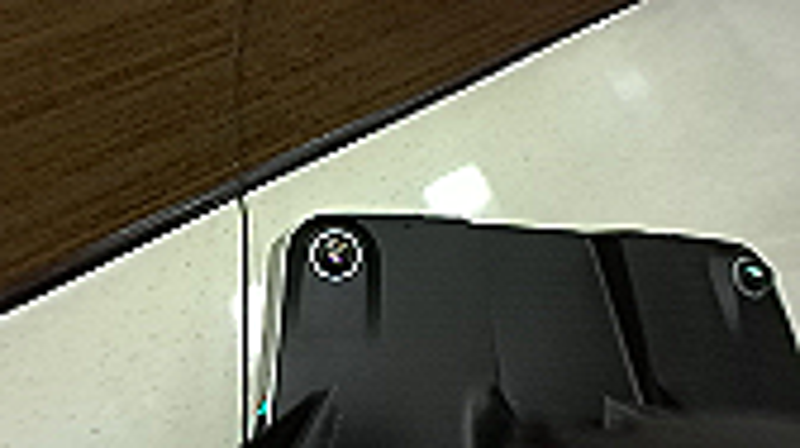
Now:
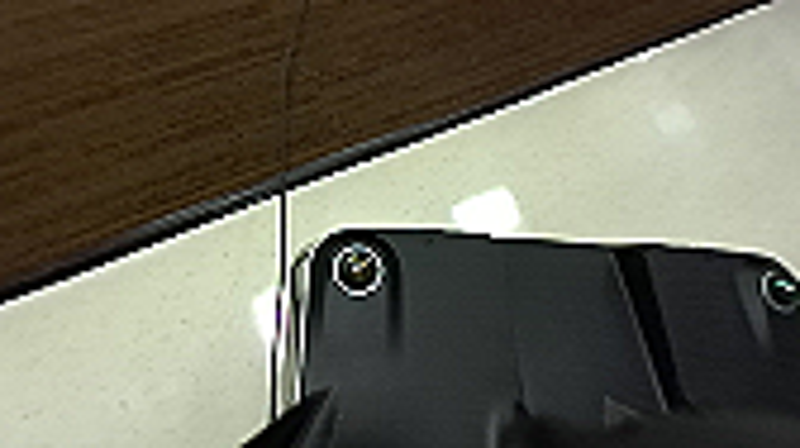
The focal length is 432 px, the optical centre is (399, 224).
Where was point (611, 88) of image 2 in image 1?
[569, 59]
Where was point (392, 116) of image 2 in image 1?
[351, 106]
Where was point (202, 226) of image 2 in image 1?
[163, 235]
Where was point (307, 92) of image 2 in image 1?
[259, 87]
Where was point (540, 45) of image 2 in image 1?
[494, 22]
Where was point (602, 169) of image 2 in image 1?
[564, 143]
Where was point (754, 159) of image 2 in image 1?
[708, 121]
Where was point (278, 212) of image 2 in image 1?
[239, 215]
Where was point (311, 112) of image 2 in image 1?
[266, 107]
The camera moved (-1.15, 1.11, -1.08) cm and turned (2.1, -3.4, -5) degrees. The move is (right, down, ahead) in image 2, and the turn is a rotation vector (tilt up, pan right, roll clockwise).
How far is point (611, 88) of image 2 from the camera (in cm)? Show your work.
Same point in image 1: (569, 59)
Lens distortion: small
Corrected for the turn = (569, 59) rotated by (-2.1, 3.4, 5) degrees = (610, 89)
Shift in x = 610 - 611 = -1 px, too small to triangulate
Depth by eye ≈ 98.5 cm
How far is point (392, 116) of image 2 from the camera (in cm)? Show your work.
Same point in image 1: (351, 106)
Lens distortion: small
Corrected for the turn = (351, 106) rotated by (-2.1, 3.4, 5) degrees = (387, 121)
Shift in x = 387 - 392 = -5 px, too small to triangulate
Depth by eye ≈ 83.7 cm
